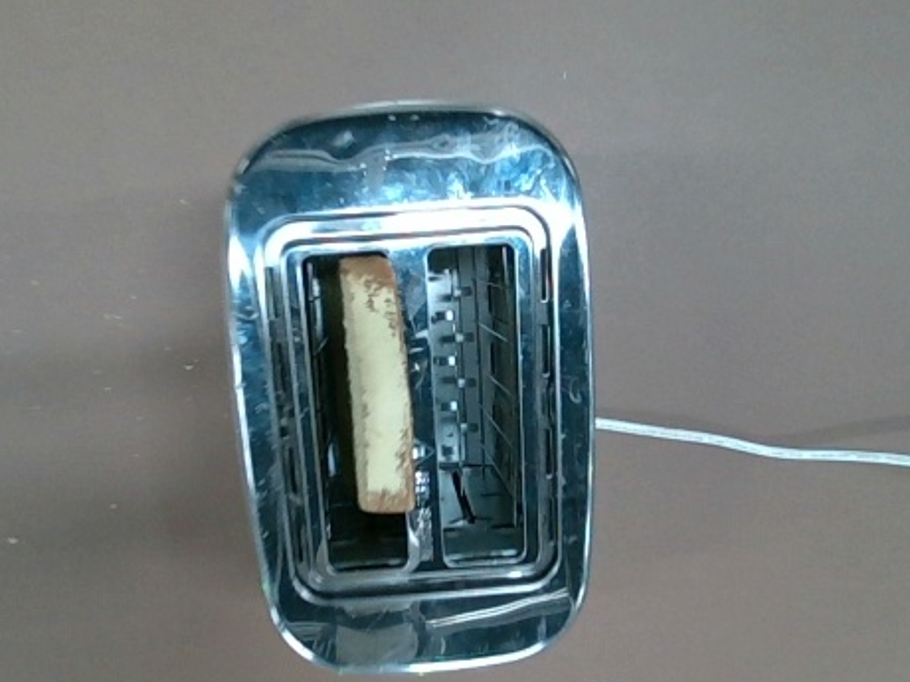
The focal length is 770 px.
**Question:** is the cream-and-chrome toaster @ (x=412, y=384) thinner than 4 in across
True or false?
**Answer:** False.

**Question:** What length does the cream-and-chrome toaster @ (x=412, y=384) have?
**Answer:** 9.6 in or so.

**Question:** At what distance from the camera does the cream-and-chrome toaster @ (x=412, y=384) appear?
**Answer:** Estimated at 12.8 in.

